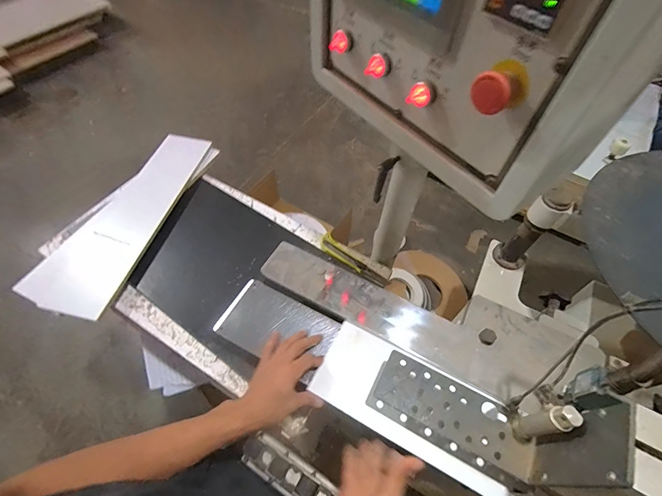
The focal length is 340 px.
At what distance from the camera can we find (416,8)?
36.1cm

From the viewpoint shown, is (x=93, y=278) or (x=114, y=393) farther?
(x=114, y=393)

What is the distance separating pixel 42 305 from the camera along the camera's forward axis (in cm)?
68.7

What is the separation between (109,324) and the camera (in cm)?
151.3

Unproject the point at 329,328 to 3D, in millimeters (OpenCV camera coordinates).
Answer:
(-3, 150, 625)

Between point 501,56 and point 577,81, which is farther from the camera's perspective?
point 501,56

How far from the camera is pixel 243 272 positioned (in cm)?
76.8

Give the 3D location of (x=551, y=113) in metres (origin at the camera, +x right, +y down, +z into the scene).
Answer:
(0.198, -0.121, 0.301)

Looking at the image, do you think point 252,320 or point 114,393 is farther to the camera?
point 114,393

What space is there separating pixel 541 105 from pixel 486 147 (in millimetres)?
78

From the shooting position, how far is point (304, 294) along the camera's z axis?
25.54 inches

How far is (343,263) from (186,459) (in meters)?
0.479

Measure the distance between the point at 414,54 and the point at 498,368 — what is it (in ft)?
1.641

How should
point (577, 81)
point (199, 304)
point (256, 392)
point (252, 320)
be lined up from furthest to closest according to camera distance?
point (199, 304) > point (252, 320) > point (256, 392) > point (577, 81)

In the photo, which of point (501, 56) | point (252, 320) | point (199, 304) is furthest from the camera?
point (199, 304)

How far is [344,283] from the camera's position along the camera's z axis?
2.138 ft

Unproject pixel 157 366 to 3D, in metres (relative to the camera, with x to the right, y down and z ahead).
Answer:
(-0.448, 0.305, 0.864)

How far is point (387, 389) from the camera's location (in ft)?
1.683

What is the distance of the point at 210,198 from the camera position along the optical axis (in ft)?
2.934

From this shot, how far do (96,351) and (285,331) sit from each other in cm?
129.0

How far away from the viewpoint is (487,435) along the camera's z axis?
1.545ft

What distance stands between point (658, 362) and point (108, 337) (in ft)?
5.824

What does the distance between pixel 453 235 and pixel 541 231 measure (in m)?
0.893
